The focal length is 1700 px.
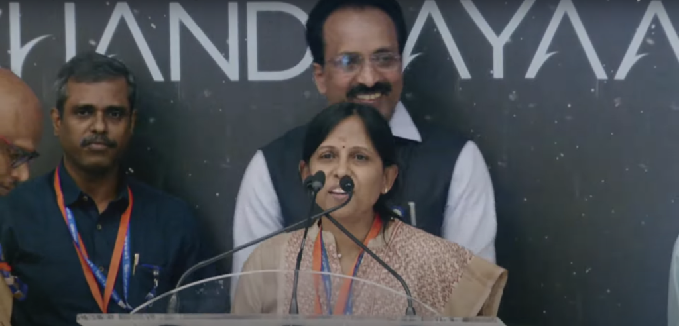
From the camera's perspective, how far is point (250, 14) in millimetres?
6305

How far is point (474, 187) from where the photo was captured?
6.12m

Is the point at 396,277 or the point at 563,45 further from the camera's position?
the point at 563,45

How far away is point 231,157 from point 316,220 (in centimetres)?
53

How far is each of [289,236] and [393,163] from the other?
0.50 meters

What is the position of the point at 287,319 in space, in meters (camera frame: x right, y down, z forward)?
(-0.11, 0.34, 3.71)

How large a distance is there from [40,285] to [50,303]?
2.8 inches

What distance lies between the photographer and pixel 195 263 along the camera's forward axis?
6141 mm

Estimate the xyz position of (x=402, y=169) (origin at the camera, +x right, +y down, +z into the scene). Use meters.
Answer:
(0.22, 0.02, 6.05)

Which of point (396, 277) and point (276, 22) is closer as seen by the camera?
point (396, 277)

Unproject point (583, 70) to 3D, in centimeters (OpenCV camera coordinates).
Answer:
(88, -34, 618)

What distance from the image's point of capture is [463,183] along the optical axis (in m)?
6.11

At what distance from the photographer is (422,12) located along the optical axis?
6223 millimetres

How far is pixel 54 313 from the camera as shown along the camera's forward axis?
19.8ft

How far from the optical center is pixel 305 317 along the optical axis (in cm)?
376

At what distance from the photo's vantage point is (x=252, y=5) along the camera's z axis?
631cm

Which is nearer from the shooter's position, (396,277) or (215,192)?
(396,277)

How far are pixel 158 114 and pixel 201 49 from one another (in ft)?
0.95

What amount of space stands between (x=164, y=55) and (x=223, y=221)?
659 mm

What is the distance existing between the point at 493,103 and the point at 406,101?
0.32 metres

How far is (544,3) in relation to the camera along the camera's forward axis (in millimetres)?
6227
